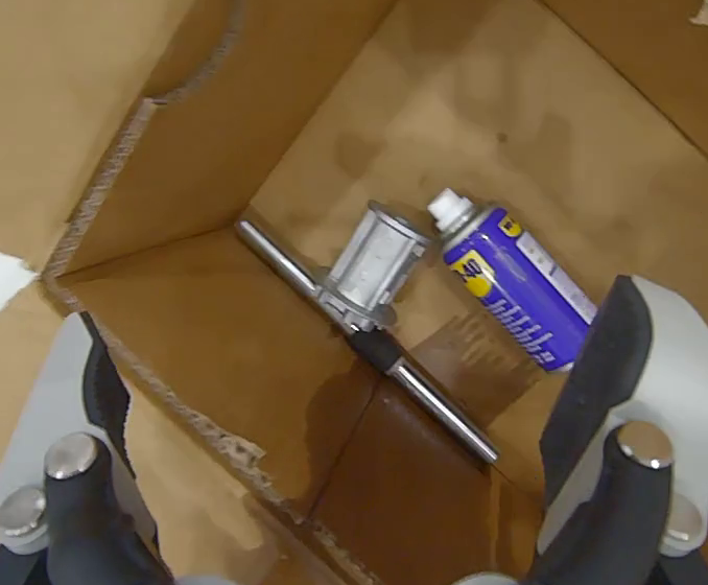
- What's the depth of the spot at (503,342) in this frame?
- It's 31.8 centimetres away.
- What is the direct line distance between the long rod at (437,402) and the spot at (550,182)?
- approx 15.2 centimetres
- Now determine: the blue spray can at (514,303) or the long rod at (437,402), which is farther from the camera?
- Farther: the long rod
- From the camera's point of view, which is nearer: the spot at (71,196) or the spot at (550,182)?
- The spot at (71,196), by the look of it.
